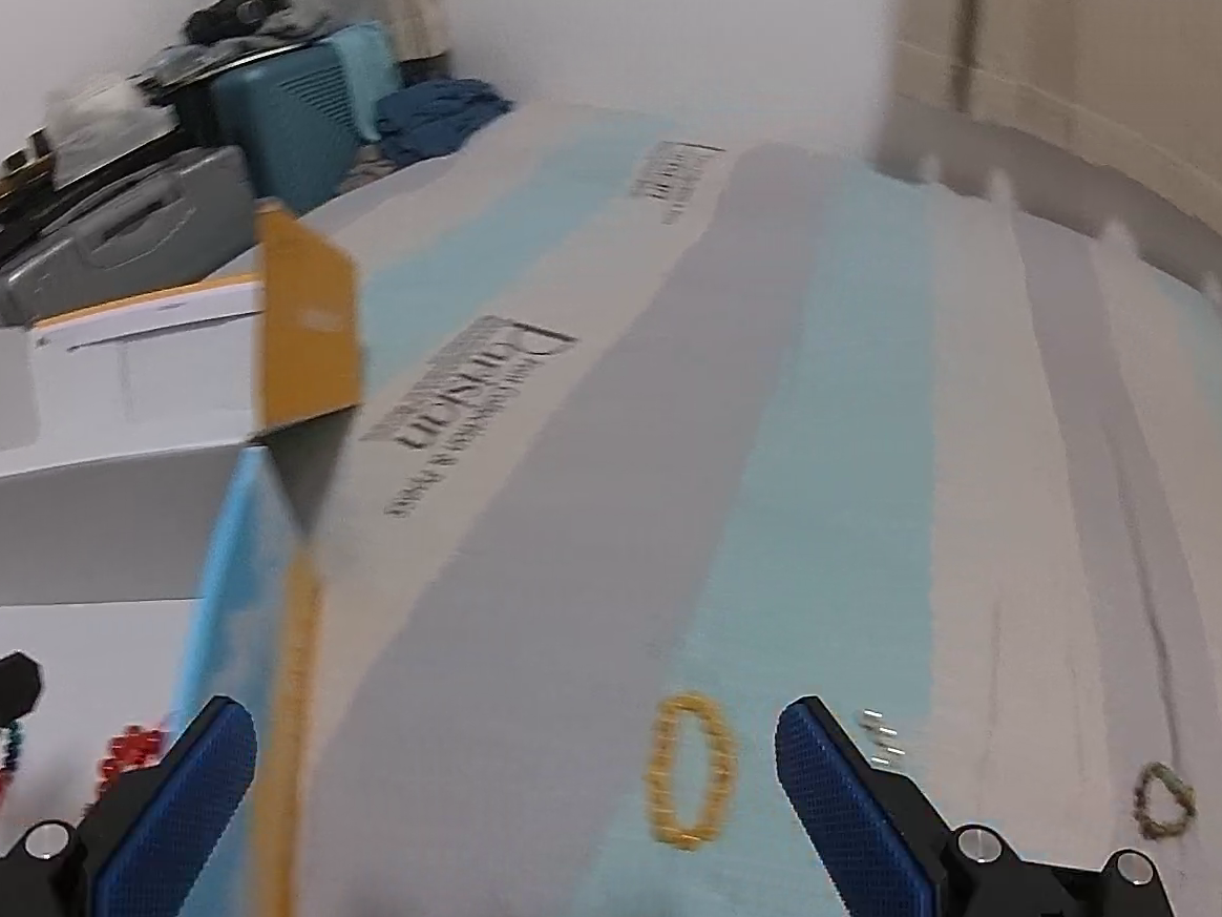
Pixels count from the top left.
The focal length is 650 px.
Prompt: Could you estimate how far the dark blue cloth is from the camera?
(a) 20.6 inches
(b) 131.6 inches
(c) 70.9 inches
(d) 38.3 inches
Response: (d) 38.3 inches

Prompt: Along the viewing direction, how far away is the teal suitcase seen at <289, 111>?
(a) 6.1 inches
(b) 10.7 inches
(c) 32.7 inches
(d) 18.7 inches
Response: (c) 32.7 inches

